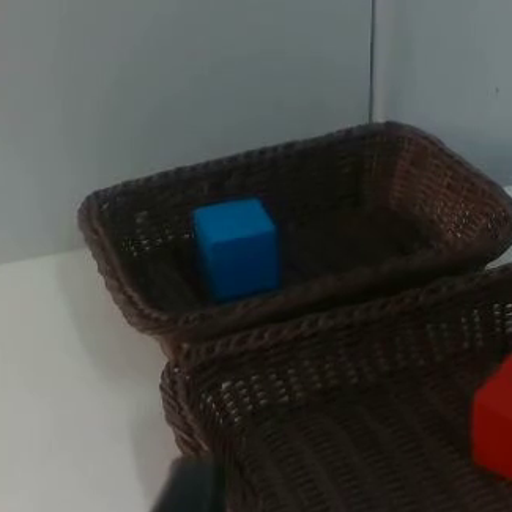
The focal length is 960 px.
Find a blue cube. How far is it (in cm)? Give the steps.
Pixel: (235, 230)
Edges: (201, 256), (277, 241)
Apparent span = √((277 − 201)² + (256 − 241)²) = 77 px
Actual span ≈ 5.4 cm
Distance from the camera = focal length × actual span ÷ apparent span = 960 × 5.4 ÷ 77 = 67.3 cm
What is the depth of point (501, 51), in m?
0.795
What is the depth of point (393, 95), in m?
0.793
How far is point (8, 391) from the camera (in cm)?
66.3
